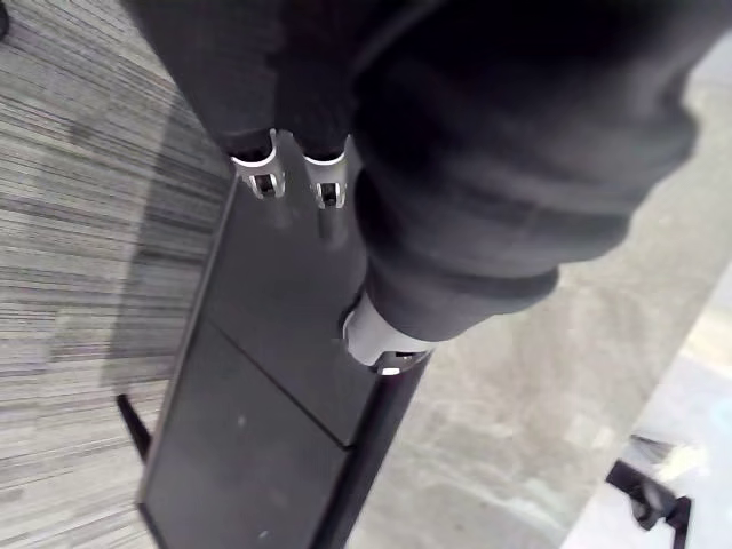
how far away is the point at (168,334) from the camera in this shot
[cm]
Roughly 76.5 cm.

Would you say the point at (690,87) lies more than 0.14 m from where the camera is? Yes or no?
Yes.

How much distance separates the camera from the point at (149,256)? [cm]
Roughly 66.8 cm.

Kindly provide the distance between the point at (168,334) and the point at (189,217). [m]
Roughly 0.267 m.

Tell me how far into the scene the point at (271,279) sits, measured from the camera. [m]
Roughly 0.423 m.

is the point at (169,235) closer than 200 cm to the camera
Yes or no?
Yes.

